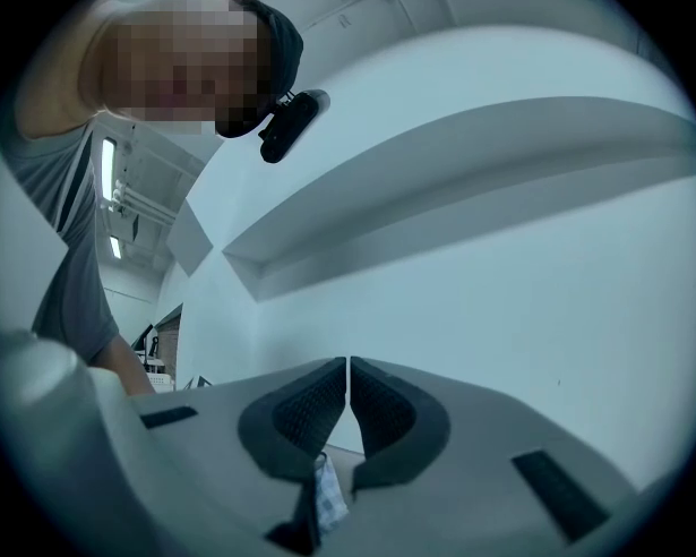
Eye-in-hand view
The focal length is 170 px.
Which lies at a shorter distance from the camera: point x=489, y=351 or point x=401, y=262? Answer: point x=489, y=351
Taking depth into account, what's the distance between point x=342, y=401 and point x=489, y=351, in inches? Answer: 9.9
Who's closer to the camera, point x=342, y=401 or point x=497, y=273? Answer: point x=342, y=401
Please give distance of point x=335, y=409 from point x=401, y=262. Answer in inches. Answer: 11.1
Would point x=349, y=127 be more than 30 in from the camera in this shot? Answer: nope
Tell me the distance from the viewpoint to point x=335, y=409. Answer in inches. Answer: 3.6
Give an estimate of the distance between point x=349, y=127 and point x=497, y=273. Answer in inches. Answer: 16.3
